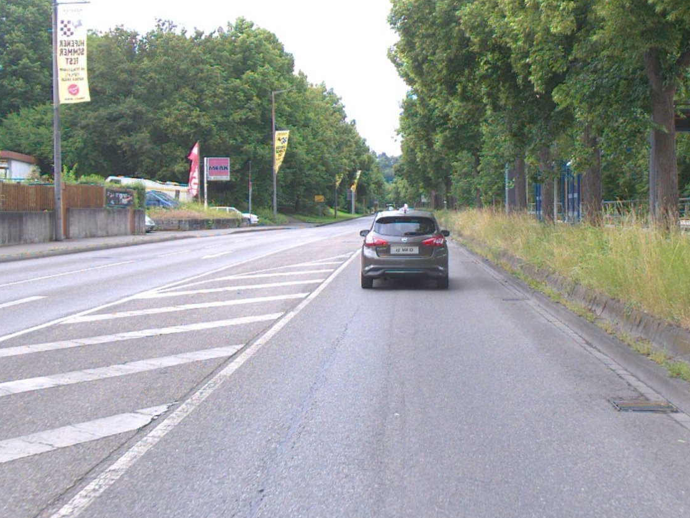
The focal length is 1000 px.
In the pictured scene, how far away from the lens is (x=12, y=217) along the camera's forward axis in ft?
116

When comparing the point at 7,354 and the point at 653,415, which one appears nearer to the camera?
the point at 653,415

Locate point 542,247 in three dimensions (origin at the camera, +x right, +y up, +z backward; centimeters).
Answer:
(434, 24, -2174)

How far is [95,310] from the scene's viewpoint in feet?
50.5

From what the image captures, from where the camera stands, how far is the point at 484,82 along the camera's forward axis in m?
28.8

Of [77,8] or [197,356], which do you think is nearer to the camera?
[197,356]

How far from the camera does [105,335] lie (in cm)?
1248

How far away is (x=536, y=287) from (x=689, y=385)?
965 cm

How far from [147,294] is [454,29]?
11329 mm

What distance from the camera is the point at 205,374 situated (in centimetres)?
949

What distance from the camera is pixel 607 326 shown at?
39.4 ft

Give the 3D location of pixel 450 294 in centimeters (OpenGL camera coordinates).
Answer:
(197, -64, -1868)

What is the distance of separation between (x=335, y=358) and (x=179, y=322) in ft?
13.0

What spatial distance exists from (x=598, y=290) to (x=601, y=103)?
256 inches

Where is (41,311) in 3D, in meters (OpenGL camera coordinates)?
(-4.52, -0.74, -15.46)

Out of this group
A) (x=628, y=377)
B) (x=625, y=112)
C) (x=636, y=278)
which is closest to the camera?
(x=628, y=377)

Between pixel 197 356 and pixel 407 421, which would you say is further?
pixel 197 356

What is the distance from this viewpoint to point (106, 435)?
687 cm

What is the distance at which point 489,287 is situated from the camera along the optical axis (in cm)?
2025

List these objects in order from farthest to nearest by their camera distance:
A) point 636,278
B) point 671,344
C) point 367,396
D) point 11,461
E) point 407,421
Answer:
point 636,278
point 671,344
point 367,396
point 407,421
point 11,461

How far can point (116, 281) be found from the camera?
2138 centimetres

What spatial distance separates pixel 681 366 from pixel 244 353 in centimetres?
460

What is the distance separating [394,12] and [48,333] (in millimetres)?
15293
